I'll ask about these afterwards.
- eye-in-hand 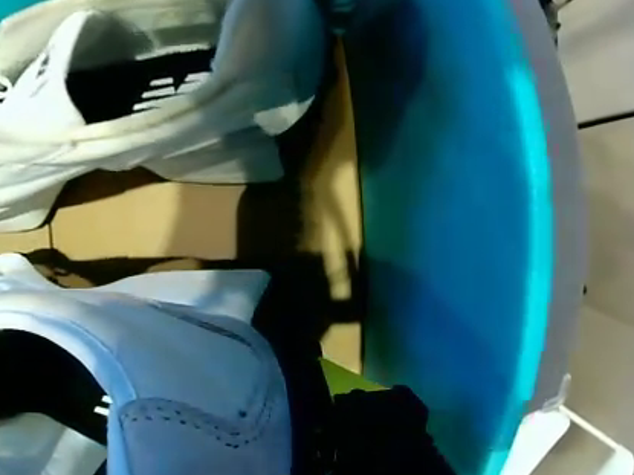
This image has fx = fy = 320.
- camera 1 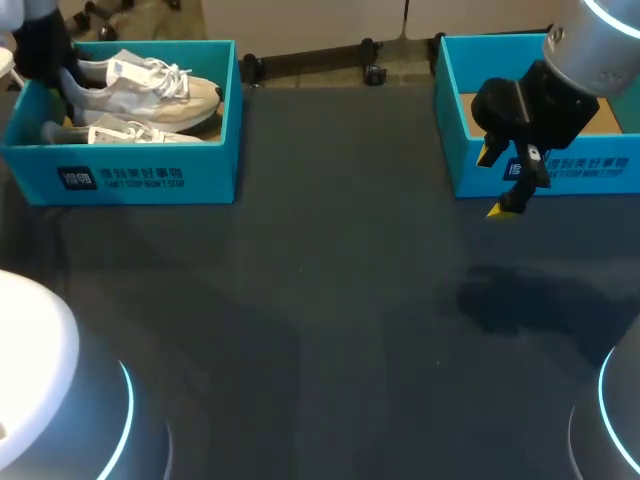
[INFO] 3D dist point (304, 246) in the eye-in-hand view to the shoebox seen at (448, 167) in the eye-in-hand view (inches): 4
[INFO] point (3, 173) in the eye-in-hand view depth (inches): 3
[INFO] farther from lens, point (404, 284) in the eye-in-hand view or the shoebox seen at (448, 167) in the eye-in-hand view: point (404, 284) in the eye-in-hand view
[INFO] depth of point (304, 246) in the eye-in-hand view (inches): 7
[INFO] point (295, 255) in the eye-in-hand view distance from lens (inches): 7
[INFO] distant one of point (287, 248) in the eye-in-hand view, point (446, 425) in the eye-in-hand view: point (287, 248) in the eye-in-hand view
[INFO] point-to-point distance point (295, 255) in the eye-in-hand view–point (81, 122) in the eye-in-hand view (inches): 5
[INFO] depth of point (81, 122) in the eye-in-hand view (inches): 3
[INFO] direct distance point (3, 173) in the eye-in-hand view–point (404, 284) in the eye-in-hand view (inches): 7
